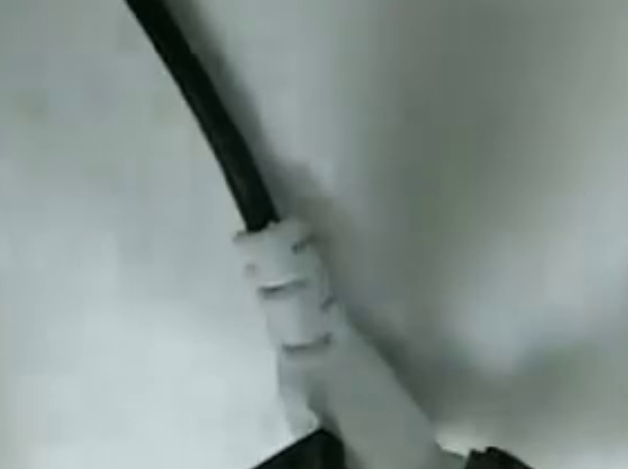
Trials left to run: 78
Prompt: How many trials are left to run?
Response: There are 78 trials left to run.

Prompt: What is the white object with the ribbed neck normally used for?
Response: making an electrical connection

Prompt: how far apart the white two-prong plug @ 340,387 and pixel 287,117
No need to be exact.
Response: 3 cm

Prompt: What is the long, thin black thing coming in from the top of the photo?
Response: a black cable

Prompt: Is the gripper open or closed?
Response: The gripper is partly open, with a gap between its two dark fingertips.

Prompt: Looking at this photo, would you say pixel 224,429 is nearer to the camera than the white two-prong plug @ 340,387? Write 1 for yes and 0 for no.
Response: 0

